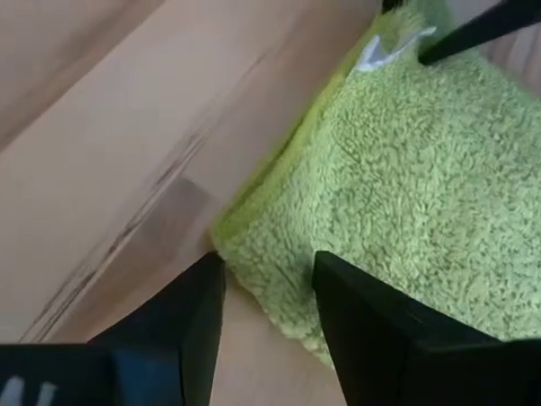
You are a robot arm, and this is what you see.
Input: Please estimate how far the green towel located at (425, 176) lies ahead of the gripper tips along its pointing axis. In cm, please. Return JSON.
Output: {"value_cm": 2.8}
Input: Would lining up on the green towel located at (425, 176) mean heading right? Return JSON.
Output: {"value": true}
